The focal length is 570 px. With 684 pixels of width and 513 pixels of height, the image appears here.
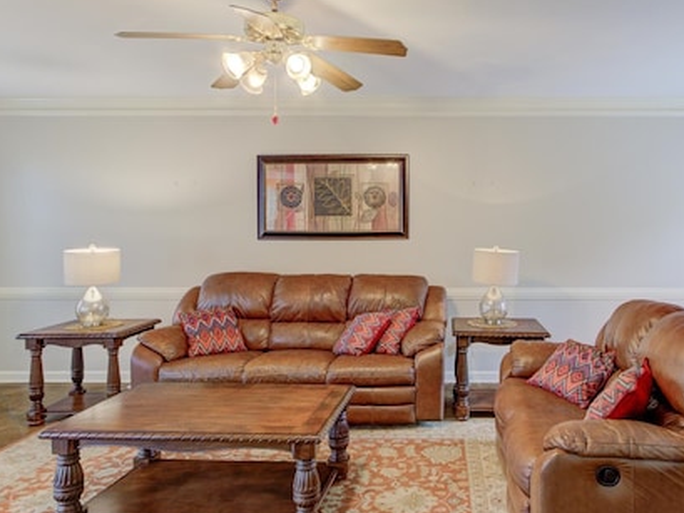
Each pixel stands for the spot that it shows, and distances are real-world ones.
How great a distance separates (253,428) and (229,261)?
2854mm

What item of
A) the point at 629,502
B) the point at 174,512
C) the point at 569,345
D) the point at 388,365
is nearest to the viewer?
the point at 629,502

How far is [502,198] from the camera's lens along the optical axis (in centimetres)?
505

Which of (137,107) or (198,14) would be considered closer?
(198,14)

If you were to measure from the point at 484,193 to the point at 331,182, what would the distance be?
4.51 feet

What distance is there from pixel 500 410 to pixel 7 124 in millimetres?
4963

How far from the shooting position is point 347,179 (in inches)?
202

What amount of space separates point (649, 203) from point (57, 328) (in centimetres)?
501

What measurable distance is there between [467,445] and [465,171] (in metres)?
2.46

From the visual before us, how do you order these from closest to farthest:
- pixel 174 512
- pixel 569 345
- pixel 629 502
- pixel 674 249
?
pixel 629 502
pixel 174 512
pixel 569 345
pixel 674 249

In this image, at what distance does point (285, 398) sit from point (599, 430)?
1.58m

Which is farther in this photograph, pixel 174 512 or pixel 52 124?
pixel 52 124

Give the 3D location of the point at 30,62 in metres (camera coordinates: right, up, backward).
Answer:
(-2.20, 1.38, -4.12)

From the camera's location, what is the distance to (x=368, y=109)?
510 centimetres

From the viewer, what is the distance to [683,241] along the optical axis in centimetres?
492

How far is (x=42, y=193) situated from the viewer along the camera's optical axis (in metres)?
5.35

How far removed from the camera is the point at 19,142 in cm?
534

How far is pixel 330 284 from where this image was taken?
473cm

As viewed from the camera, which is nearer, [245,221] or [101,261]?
[101,261]

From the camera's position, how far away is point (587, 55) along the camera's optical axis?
147 inches

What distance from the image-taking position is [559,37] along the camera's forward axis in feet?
11.2

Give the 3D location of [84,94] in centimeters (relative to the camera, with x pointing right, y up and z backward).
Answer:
(-227, 144, -511)

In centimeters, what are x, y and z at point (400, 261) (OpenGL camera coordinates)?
(54, -4, -516)
